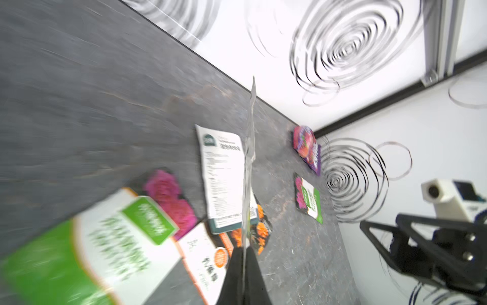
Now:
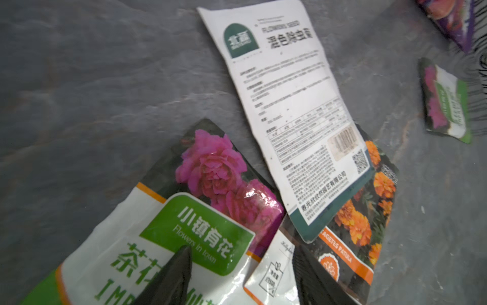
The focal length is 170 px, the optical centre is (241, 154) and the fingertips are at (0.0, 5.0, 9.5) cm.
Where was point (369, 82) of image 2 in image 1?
[266, 176]
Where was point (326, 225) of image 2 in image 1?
[226, 232]
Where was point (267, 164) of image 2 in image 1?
[205, 192]
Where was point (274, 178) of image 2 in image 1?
[207, 199]
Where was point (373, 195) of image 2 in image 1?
[255, 232]
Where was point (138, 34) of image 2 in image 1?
[170, 131]
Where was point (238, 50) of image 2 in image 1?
[207, 144]
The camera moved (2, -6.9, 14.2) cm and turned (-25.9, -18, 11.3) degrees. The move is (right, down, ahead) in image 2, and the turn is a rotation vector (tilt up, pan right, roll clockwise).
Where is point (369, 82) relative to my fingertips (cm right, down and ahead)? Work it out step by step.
Match in image 1: (266, 176)
Lens distortion: small
Without the rotation = (266, 176) rotated by (25.9, 18, -11.3) degrees = (325, 82)
Shift in x = 325 - 369 = -44 px
Pixels from centre = 325 - 241 = 84 px
Depth = (focal length * move right - pixels from centre * move ahead) / shift = (170 * 2 - 84 * 14.2) / (-44) = (340 - 1192.8) / (-44) = -852.8 / (-44) = 19.4 cm
Right of the camera: about 14.6 cm
Down from the camera: about -7.6 cm
Offset = (right, down, depth) - fingertips = (14.6, -7.6, 19.4) - (0.0, 5.0, 9.5) = (14.6, -12.6, 9.9) cm
Is that point where the fingertips would close? no
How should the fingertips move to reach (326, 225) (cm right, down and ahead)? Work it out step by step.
Match in image 1: (226, 232)
Lens distortion: small
Without the rotation = (226, 232) rotated by (25.9, 18, -11.3) degrees = (287, 147)
Shift in y = 147 - 225 = -78 px
Pixels from centre = 147 - 154 = -7 px
Depth = (focal length * move down - pixels from centre * move ahead) / shift = (170 * (-6.9) - (-7) * 14.2) / (-78) = (-1173 - (-99.4)) / (-78) = -1073.6 / (-78) = 13.8 cm
Right of the camera: about 6.8 cm
Down from the camera: about 5.4 cm
Offset = (right, down, depth) - fingertips = (6.8, 5.4, 13.8) - (0.0, 5.0, 9.5) = (6.8, 0.4, 4.3) cm
Is that point where the fingertips would close? no
